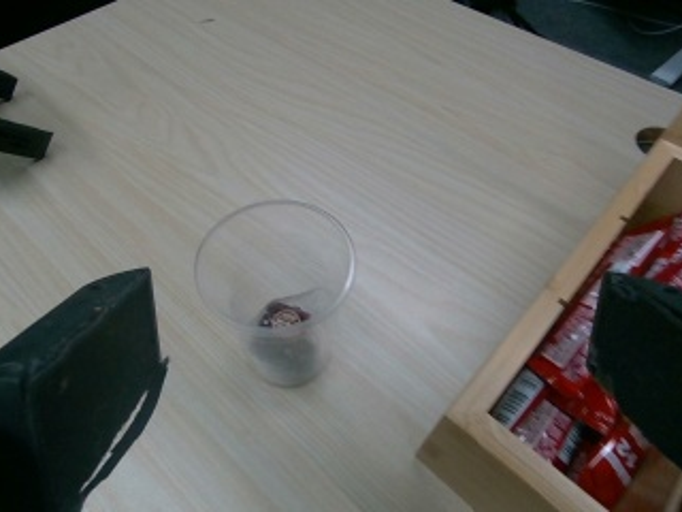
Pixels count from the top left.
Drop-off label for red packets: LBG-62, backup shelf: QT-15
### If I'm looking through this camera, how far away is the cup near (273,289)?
Estimated at 10.2 in.

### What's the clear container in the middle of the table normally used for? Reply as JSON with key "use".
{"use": "holding drinks"}

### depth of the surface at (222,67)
Roughly 17.6 in.

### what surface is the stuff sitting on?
a light wood-grain tabletop

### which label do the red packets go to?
The red packets go to LBG-62.

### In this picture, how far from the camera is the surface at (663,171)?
Roughly 10.7 in from the viewpoint.

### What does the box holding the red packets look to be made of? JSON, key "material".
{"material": "wood"}

